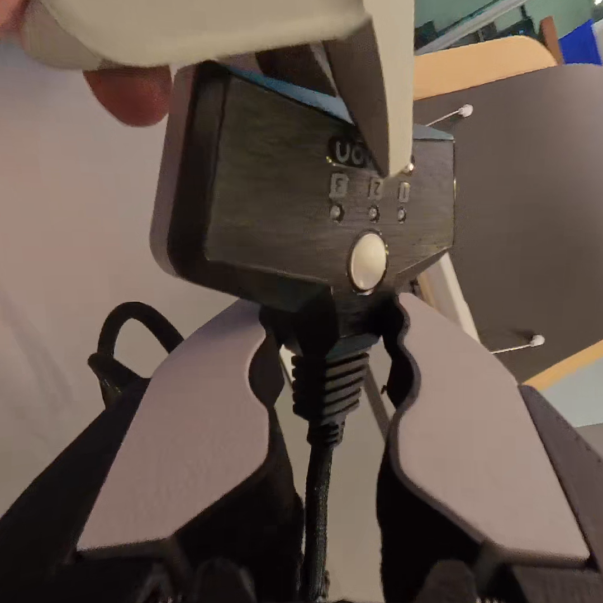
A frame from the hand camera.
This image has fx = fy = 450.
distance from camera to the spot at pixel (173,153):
3.4 inches
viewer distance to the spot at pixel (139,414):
3.3 inches
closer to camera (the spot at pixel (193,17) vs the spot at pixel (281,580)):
the spot at pixel (193,17)
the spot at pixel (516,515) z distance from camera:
2.5 inches
